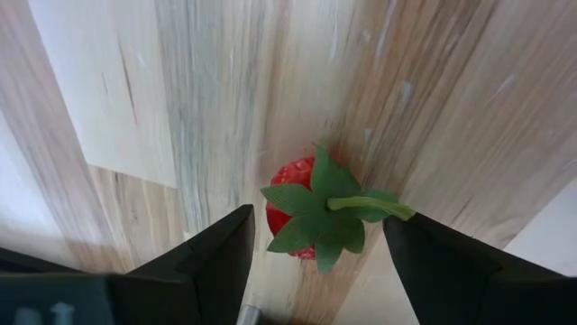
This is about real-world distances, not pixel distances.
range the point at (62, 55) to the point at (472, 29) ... 12.8 centimeters
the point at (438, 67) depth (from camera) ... 7.8 centimeters
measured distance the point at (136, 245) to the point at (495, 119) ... 17.5 centimeters
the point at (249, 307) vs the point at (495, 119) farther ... The point at (249, 307)
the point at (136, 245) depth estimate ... 16.2 centimeters
